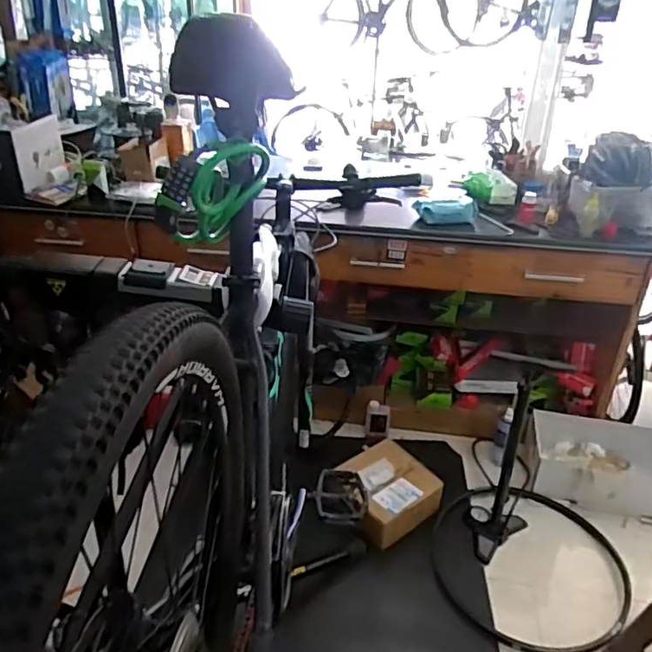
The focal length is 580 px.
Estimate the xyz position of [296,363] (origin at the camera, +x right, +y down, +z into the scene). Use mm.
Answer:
(-75, 93, 1464)

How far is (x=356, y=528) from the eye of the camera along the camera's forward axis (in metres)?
1.827

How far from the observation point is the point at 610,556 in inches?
75.40

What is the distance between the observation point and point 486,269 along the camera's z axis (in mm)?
2089

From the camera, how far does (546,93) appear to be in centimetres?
221.6

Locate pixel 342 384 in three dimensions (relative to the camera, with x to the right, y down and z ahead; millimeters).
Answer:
(64, 225, 2281)

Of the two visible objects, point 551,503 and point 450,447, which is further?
point 450,447

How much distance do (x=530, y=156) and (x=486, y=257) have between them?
0.514 metres

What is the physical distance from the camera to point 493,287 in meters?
2.091

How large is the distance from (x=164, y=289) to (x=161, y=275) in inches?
1.34

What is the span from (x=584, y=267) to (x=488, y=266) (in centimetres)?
31.7

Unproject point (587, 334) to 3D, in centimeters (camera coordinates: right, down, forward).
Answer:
(106.1, 3.2, 237.4)

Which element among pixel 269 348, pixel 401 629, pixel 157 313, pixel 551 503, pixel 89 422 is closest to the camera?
pixel 89 422

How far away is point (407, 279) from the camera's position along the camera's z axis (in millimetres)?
2134

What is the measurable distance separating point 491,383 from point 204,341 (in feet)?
6.819

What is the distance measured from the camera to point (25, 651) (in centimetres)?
21.3

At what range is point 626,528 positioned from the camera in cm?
201.5

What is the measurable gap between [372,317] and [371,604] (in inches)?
46.76

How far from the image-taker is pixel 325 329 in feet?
8.331

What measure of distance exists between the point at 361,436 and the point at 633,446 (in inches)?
41.05

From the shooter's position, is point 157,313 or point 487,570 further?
point 487,570

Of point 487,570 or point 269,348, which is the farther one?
point 487,570

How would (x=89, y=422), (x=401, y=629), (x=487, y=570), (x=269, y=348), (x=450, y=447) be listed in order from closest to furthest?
(x=89, y=422), (x=269, y=348), (x=401, y=629), (x=487, y=570), (x=450, y=447)
